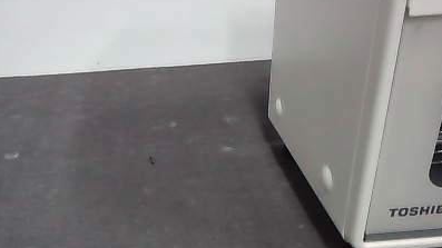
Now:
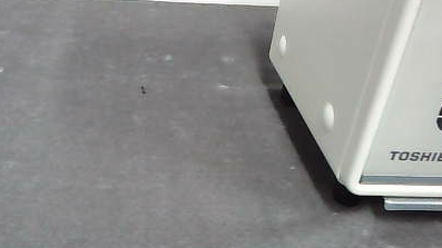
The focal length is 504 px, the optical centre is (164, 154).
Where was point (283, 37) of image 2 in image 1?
[278, 99]
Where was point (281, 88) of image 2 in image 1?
[282, 146]
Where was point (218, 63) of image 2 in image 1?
[221, 125]
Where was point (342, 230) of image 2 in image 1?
out of view
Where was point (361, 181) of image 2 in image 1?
[365, 240]
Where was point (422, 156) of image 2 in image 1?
[421, 210]
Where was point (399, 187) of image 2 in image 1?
[402, 241]
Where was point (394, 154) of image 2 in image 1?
[393, 211]
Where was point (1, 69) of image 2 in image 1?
[17, 154]
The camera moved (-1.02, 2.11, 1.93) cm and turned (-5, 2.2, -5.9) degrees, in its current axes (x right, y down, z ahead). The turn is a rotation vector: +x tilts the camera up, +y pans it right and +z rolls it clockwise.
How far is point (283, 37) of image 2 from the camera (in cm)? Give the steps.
Same point in image 1: (278, 99)
Lens distortion: small
Without the rotation = (278, 99) rotated by (5, -2.2, 5.9) degrees = (266, 66)
Parallax in y = 66 − 37 = 29 px
Pixels from centre = 66 − 154 = -88 px
Depth = (focal length × move down − pixels from centre × move ahead) ÷ parallax = (504 × 2.11 − (-88) × 1.93) ÷ 29 = (1063.44 − (-169.84)) ÷ 29 = 1233.28 ÷ 29 = 42.5 cm
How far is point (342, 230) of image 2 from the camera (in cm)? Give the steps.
Same point in image 1: out of view, so can't triangulate
Estimated depth ≈ 32.0 cm
